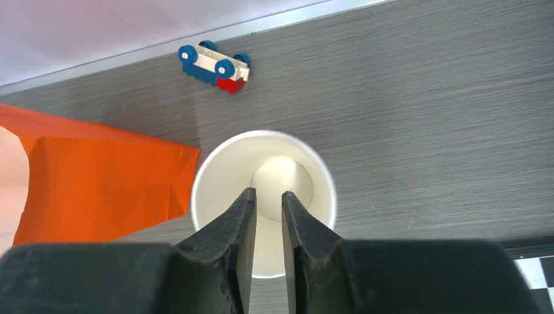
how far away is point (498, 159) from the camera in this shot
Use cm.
The depth is 37 cm.
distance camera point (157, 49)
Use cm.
Close to 49 cm.
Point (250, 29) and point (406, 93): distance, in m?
0.26 m or so.
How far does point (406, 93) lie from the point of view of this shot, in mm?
Point (406, 93) sits about 397 mm away.
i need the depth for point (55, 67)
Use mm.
The camera is 521 mm from point (55, 67).
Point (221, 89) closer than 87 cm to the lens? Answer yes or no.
Yes.
